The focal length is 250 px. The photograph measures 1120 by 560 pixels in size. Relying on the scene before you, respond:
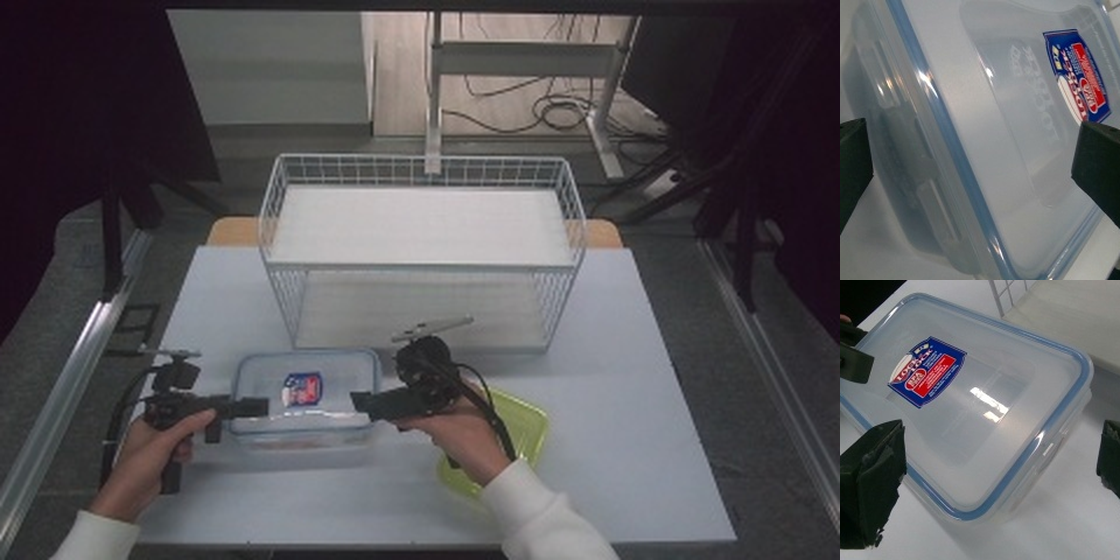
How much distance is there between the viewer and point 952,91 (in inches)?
2.94

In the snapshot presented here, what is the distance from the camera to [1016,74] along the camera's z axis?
3.77 inches

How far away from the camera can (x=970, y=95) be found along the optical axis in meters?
0.08

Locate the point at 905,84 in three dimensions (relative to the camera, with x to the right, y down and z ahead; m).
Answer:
(-0.021, -0.016, 0.069)

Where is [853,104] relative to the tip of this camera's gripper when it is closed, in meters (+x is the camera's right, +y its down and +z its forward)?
(-0.056, -0.013, 0.011)

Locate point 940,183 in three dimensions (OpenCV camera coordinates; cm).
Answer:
(-1.1, 1.2, 7.1)

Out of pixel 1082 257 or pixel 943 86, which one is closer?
pixel 943 86

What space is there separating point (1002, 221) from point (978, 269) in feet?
0.05

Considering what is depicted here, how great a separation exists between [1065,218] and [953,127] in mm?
59

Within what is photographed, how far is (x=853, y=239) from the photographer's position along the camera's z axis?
0.344 ft

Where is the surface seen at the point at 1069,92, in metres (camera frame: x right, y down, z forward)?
(0.040, -0.021, 0.119)

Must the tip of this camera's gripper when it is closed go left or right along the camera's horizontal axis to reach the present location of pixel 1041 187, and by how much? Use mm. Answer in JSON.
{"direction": "right", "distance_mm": 27}

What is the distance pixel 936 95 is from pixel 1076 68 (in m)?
0.09

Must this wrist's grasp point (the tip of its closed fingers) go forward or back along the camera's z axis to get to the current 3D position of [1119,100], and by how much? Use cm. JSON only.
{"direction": "forward", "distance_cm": 5.9}

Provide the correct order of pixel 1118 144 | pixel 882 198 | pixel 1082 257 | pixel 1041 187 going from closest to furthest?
pixel 1118 144
pixel 1041 187
pixel 882 198
pixel 1082 257

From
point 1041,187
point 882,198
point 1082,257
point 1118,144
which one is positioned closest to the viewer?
point 1118,144

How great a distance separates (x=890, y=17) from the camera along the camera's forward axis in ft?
0.23

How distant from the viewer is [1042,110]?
3.99 inches

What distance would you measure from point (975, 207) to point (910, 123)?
0.099 feet

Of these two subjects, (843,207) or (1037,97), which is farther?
(1037,97)

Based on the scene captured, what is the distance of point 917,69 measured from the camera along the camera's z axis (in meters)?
0.07

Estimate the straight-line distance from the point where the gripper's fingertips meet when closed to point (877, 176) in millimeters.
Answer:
51

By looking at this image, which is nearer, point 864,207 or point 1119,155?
point 1119,155

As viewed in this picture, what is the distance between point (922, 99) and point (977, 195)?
0.102 ft

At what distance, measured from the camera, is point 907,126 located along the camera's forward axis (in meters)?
0.07

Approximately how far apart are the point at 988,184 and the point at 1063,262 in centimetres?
4.3

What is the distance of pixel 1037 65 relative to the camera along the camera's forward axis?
0.11m
